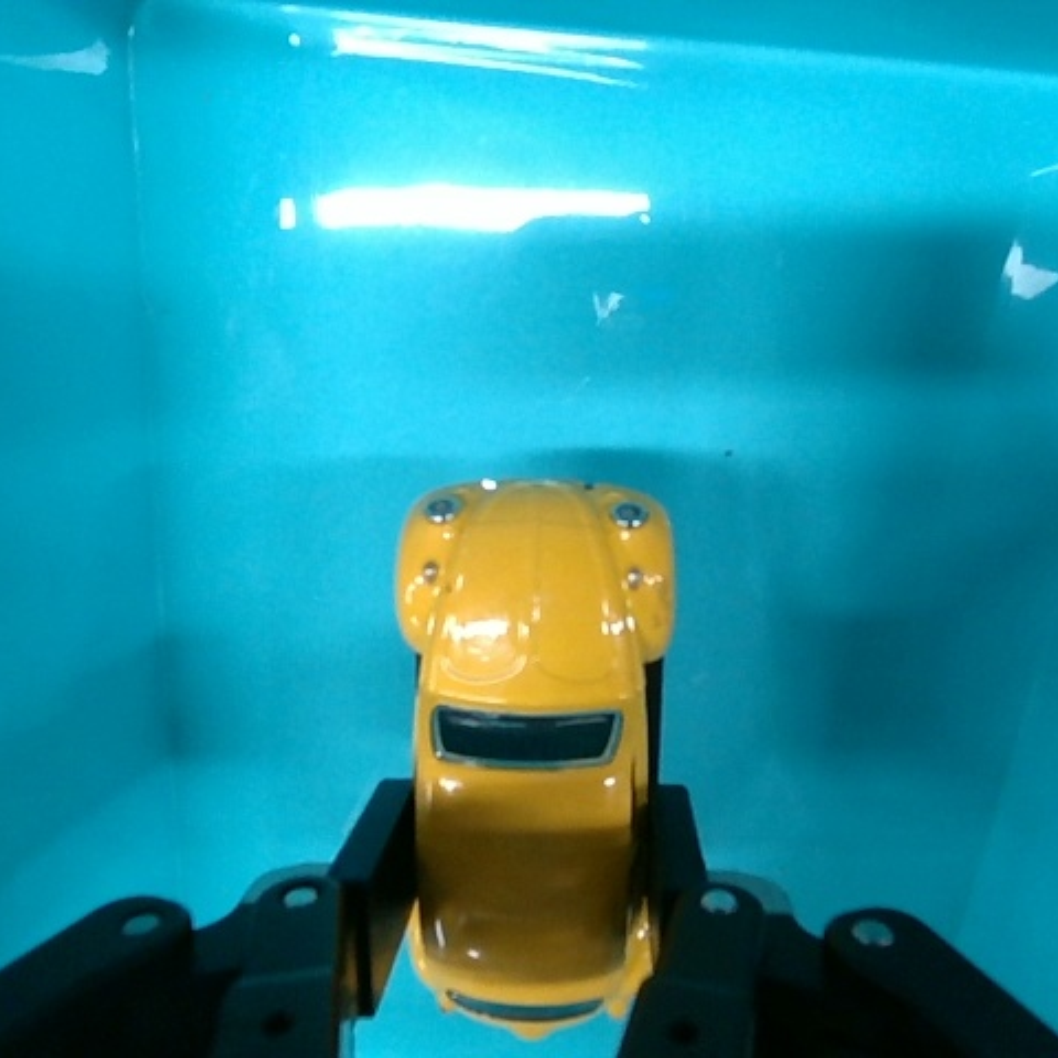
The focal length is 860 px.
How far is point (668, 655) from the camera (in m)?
0.212
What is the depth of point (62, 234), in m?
0.171
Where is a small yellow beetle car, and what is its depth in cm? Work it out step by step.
Pixel: (527, 761)
Opposite edges: (415, 759), (653, 759)
Apparent size = 653 - 415 = 238 px
True size ≈ 3.9 cm
Depth = focal length · true size / apparent size = 860 · 3.9 / 238 = 14.1 cm
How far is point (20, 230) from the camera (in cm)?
16.1
